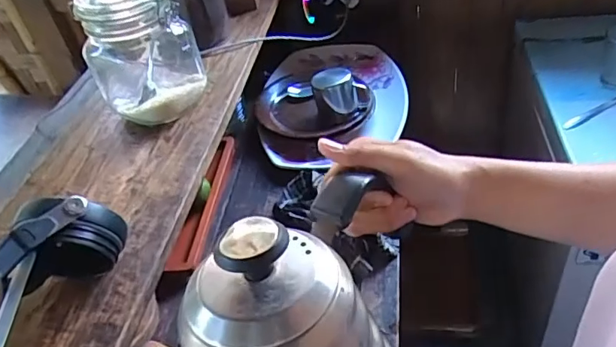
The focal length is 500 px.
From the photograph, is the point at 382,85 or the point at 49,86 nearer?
the point at 382,85

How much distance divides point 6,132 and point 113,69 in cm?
70.1

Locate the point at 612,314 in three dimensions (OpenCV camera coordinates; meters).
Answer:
(0.156, 0.072, 0.248)

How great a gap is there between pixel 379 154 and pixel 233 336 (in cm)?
14.7

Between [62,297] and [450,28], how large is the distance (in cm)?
98.5

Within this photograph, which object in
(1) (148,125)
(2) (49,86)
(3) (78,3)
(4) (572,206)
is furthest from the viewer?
(2) (49,86)

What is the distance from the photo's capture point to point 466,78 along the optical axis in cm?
133.4

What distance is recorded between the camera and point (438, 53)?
1.216 metres

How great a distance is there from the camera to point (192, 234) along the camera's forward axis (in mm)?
654

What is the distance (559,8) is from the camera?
100.1 centimetres

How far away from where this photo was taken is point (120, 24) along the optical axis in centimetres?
55.3

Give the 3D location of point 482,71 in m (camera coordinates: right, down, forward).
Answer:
(0.477, -0.277, 1.321)

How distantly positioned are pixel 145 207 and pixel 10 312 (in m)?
0.152

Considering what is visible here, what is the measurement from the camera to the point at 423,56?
121.3 centimetres

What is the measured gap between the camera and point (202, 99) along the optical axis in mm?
649

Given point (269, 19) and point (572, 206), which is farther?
point (269, 19)

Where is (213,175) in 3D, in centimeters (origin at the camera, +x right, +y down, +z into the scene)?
(-12.8, 0.2, 70.4)

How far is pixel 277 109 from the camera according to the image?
80.3 cm

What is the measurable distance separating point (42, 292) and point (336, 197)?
0.304m

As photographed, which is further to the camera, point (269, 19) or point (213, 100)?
point (269, 19)

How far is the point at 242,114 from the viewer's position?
842 millimetres

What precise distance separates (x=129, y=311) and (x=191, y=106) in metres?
0.277

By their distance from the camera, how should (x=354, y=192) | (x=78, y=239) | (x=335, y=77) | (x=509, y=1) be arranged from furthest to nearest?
(x=509, y=1) > (x=335, y=77) > (x=78, y=239) > (x=354, y=192)
